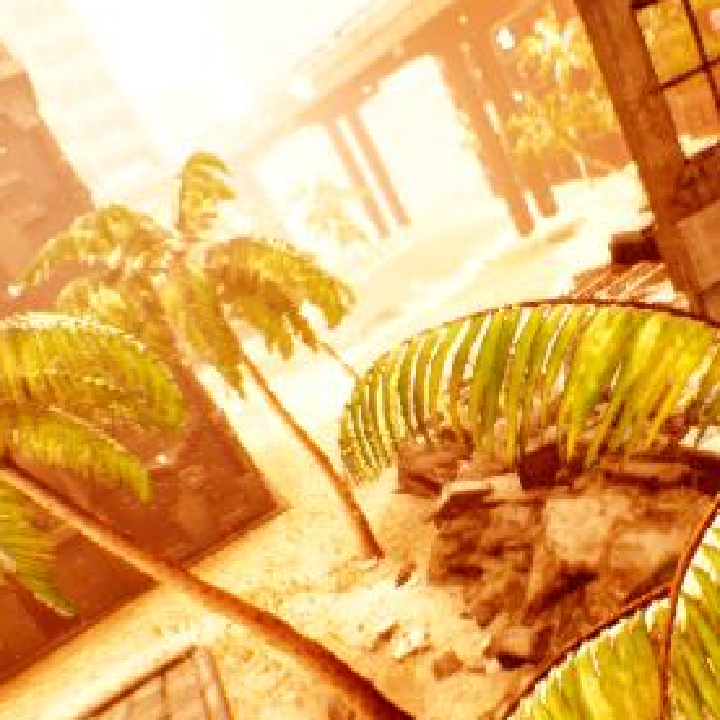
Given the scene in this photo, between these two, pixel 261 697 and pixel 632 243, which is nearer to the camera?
pixel 632 243

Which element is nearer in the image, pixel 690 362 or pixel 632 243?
pixel 690 362

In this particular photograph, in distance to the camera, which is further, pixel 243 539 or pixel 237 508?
pixel 237 508

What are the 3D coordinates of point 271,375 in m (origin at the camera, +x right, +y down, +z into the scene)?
(-5.93, 1.45, 65.30)

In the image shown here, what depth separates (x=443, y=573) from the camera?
17.9 m

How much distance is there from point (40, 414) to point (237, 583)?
1387cm

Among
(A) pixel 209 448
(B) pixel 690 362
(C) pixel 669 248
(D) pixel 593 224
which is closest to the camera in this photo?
(B) pixel 690 362

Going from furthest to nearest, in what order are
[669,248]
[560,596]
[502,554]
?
[502,554] → [560,596] → [669,248]

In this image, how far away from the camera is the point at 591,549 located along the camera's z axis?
46.6ft

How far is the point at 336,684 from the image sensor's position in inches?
547

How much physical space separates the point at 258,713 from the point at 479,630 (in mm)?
5242

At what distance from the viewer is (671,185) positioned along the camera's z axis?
24.6 ft

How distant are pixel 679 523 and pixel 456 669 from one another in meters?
4.80

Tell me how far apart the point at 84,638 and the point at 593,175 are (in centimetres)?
6284

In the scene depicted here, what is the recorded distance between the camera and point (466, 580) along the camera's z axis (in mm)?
17386

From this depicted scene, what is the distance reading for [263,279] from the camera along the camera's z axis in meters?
21.1

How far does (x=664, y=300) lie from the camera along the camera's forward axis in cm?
2472

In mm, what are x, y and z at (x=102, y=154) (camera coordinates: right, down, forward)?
(-19086, -15721, 72864)

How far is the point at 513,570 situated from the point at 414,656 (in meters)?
2.58

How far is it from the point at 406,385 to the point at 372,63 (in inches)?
2802

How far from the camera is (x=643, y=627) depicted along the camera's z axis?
2883mm

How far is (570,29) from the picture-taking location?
216ft

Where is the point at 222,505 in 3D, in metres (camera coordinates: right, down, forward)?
(-4.99, 5.80, 33.81)
